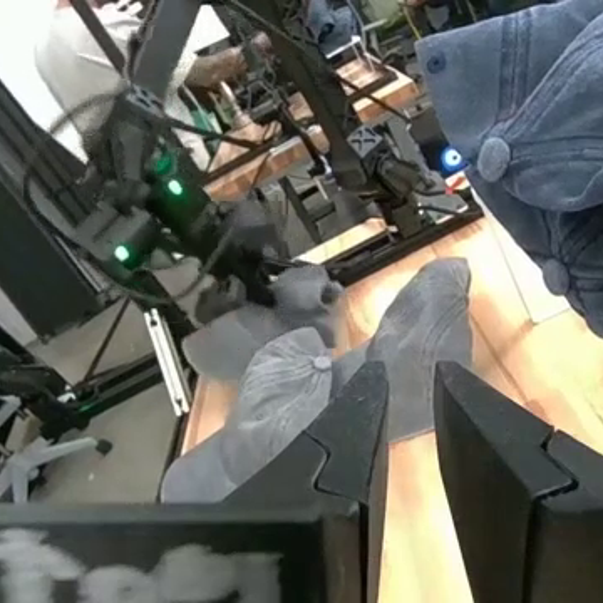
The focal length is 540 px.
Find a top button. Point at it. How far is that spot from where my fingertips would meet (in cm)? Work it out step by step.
Where the fingertips would meet: at (420, 392), depth: about 10.9 cm
Top button: at (493, 161), depth: about 21.9 cm
Forward = object depth - fingertip depth = 21.9 - 10.9 = 11.0 cm
Right of the fingertips: about 4.0 cm
Down from the fingertips: about -7.5 cm
Total distance = sqrt(forward^2 + right^2 + down^2) = sqrt(11.0^2 + 4.0^2 + (-7.5)^2) = 13.9 cm
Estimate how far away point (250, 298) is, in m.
0.601
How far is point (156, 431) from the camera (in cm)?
266.3
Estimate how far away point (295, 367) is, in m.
0.513
